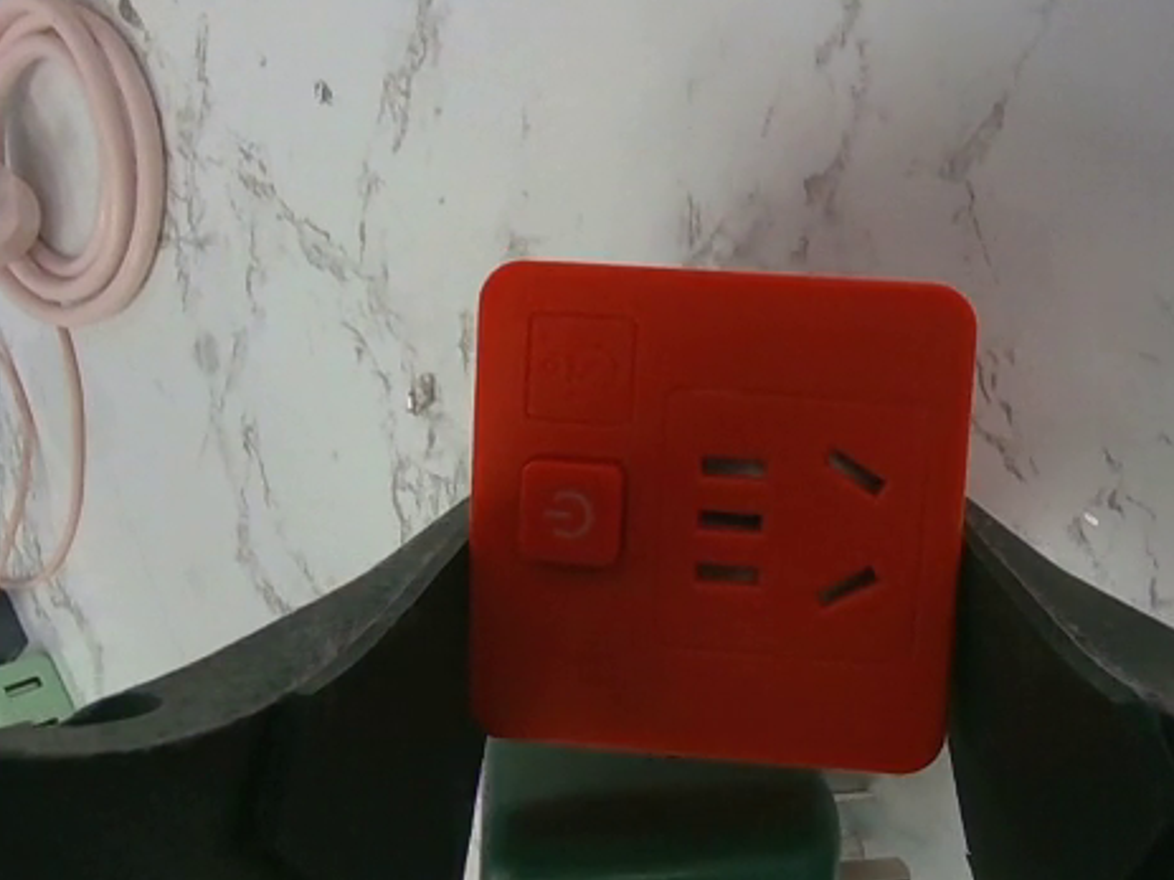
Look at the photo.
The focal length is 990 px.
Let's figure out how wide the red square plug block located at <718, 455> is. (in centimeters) Approximately 5.7 cm.
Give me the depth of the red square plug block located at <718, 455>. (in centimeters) Estimated at 11.4 cm.
